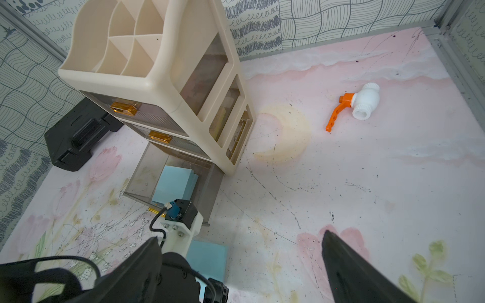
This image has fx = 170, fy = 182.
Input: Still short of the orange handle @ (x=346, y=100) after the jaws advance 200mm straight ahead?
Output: yes
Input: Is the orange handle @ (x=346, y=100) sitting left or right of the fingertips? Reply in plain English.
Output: Confirmed: right.
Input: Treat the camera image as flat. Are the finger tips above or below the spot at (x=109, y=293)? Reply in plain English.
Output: The finger tips appear above the spot at (x=109, y=293) in the camera image.
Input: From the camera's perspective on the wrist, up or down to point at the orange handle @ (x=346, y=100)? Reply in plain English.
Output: The gripper should go up.
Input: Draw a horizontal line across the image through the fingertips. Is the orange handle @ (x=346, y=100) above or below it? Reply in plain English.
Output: In the image, the orange handle @ (x=346, y=100) is above the fingertips.
